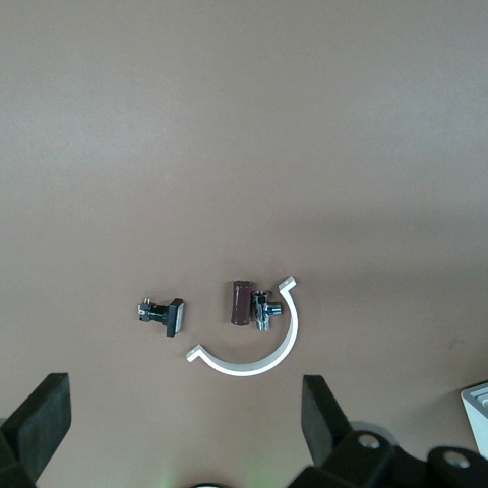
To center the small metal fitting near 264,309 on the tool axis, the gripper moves 0.088 meters to the right and 0.063 meters down.
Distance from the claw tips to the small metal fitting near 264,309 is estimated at 0.420 meters.
